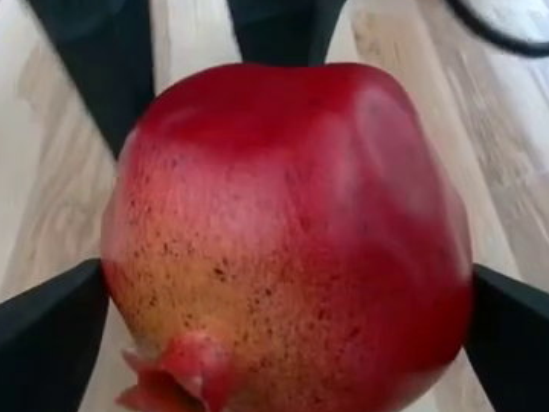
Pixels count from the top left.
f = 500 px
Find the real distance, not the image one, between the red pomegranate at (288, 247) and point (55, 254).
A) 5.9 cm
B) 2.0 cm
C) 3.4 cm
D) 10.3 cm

D) 10.3 cm

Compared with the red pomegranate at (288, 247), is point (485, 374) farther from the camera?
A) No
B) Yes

B) Yes

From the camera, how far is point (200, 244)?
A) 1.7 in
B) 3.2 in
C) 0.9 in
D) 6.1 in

B) 3.2 in

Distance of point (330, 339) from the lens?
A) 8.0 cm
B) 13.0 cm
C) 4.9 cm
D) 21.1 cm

A) 8.0 cm

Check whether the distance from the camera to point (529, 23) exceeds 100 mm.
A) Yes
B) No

A) Yes

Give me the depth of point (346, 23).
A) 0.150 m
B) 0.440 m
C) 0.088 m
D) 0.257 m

D) 0.257 m

